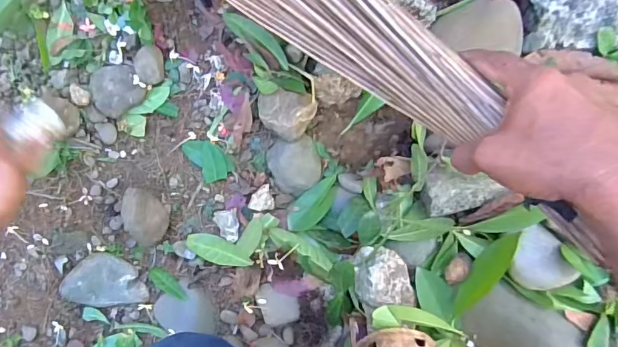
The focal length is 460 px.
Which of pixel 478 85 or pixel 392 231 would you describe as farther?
pixel 392 231

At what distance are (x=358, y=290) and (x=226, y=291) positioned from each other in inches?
6.89

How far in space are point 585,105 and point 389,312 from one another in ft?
1.022

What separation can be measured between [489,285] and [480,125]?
279mm

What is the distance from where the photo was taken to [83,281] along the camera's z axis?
57.9cm

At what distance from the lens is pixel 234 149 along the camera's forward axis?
609 mm

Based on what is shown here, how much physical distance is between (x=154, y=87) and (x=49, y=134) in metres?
0.197

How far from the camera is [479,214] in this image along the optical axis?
1.971 ft

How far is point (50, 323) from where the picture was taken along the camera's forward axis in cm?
59.1

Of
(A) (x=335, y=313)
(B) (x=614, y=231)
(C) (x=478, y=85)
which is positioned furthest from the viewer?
(A) (x=335, y=313)

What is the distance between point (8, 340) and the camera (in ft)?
1.909

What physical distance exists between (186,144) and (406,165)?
282 mm

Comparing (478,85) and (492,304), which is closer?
(478,85)

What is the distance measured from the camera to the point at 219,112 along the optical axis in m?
0.604

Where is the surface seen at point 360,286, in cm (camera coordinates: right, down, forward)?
(5.6, 13.4, 56.2)

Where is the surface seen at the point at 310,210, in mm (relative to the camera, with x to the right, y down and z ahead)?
(-3, 47, 590)

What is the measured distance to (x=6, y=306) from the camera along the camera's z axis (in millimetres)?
593

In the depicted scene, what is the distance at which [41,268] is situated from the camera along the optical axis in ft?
1.952

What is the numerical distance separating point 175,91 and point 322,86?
19.3 centimetres

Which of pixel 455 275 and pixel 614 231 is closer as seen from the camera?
pixel 614 231

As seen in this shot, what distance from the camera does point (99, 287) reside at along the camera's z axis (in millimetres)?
587

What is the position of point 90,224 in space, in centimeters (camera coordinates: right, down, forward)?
(-30.9, 7.2, 60.4)

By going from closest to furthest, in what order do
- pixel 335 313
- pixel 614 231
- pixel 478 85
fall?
1. pixel 614 231
2. pixel 478 85
3. pixel 335 313
